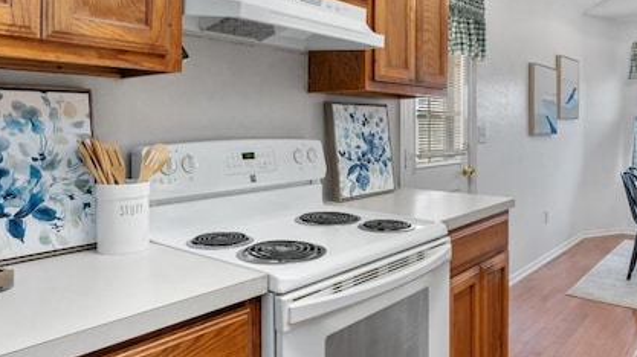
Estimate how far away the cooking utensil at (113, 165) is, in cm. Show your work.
Opposite edges: (109, 142), (121, 183)
Actual size ≈ 11.5 cm
Size in the image = √((121 − 109)² + (183 − 142)²) = 43 px
Focal length ≈ 510 px
Distance from the camera = focal length × actual size ÷ size in the image = 510 × 11.5 ÷ 43 = 136.4 cm
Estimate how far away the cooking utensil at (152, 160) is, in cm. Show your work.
Opposite edges: (150, 145), (150, 181)
Actual size ≈ 10.1 cm
Size in the image = 181 − 145 = 36 px
Distance from the camera = focal length × actual size ÷ size in the image = 510 × 10.1 ÷ 36 = 143.1 cm
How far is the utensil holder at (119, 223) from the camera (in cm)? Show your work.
Opposite edges: (122, 183), (122, 254)
Actual size ≈ 18.6 cm
Size in the image = 254 − 183 = 71 px
Distance from the camera = focal length × actual size ÷ size in the image = 510 × 18.6 ÷ 71 = 133.6 cm
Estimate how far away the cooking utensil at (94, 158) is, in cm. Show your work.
Opposite edges: (87, 137), (104, 185)
Actual size ≈ 13.2 cm
Size in the image = √((104 − 87)² + (185 − 137)²) = 51 px
Distance from the camera = focal length × actual size ÷ size in the image = 510 × 13.2 ÷ 51 = 132.0 cm
